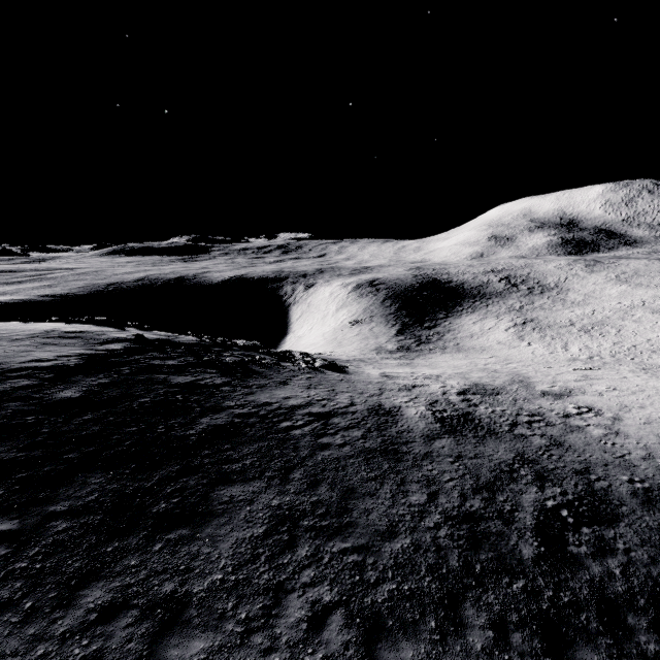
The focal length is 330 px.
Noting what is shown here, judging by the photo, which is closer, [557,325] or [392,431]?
[392,431]

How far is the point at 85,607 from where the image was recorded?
6.61 m

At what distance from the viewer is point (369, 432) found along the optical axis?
15008 mm

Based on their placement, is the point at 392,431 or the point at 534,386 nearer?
the point at 392,431

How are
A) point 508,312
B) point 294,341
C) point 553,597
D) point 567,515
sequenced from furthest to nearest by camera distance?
point 294,341
point 508,312
point 567,515
point 553,597

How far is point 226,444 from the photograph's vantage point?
12289 mm

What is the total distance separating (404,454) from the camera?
1368cm

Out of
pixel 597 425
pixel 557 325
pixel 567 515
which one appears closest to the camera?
pixel 567 515

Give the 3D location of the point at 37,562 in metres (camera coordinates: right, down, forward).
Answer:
(-6.45, 5.13, 7.28)

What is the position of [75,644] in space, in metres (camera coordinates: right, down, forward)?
(-4.65, 5.75, 6.04)

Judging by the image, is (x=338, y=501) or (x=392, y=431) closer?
(x=338, y=501)

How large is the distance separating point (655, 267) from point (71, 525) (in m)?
105

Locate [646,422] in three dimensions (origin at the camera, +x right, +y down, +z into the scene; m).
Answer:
(17.64, 5.15, 18.42)

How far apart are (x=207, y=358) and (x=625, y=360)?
4389 centimetres

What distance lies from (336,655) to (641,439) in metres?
18.6

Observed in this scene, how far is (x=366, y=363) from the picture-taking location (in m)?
36.1

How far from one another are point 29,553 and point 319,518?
6878 mm

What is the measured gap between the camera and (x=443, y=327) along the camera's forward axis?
62188mm

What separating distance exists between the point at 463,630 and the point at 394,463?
19.0 ft

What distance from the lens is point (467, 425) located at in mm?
17188

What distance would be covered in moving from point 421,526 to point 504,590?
2.43 metres

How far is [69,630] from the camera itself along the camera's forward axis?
20.4 ft

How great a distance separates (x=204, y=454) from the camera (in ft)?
38.0
